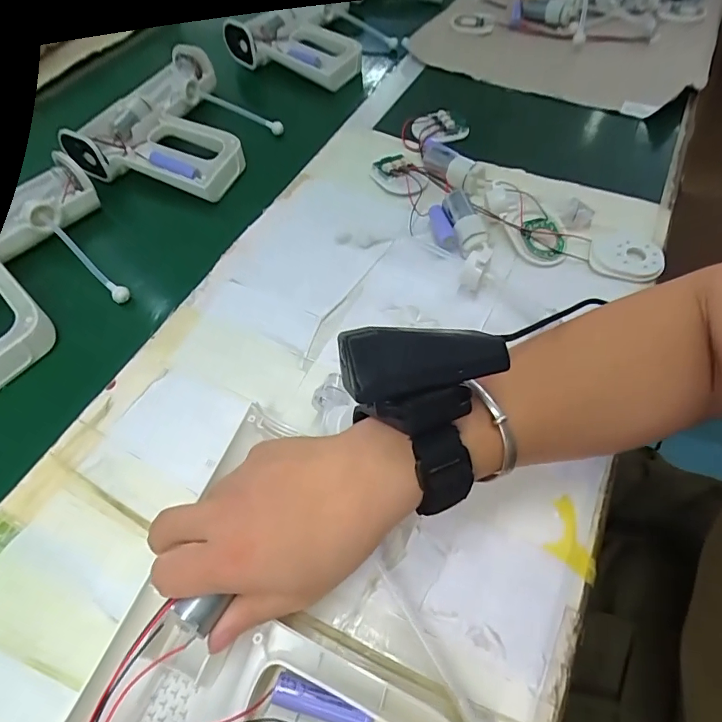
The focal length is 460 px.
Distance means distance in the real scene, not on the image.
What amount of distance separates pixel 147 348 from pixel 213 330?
0.05 m

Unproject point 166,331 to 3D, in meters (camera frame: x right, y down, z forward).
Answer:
(-0.155, -0.023, 0.369)

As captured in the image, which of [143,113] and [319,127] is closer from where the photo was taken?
[143,113]

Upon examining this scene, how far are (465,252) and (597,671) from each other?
1.020 ft

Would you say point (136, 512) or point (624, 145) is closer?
point (136, 512)

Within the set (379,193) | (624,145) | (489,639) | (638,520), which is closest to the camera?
(489,639)

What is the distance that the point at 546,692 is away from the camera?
0.24 metres

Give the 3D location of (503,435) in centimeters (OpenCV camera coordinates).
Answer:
(6.7, 3.5, 21.7)

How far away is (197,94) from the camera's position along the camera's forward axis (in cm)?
55.4

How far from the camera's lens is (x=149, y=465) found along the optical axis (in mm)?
308

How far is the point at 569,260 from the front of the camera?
1.277 feet

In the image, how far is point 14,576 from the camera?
0.27 m

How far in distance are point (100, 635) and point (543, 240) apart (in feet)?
1.37

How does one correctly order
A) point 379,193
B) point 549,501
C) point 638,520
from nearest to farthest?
1. point 549,501
2. point 638,520
3. point 379,193

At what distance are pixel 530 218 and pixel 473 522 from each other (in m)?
0.27

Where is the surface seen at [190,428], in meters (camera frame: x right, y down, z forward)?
(-0.120, 0.048, 0.326)

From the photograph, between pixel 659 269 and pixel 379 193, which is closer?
pixel 659 269

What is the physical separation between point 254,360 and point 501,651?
0.801 feet

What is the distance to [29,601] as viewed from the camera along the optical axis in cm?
26.3

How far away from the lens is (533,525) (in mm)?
279

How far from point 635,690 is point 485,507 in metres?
0.15

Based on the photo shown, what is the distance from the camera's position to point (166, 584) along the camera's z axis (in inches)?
8.32

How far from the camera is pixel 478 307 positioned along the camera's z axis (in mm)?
375
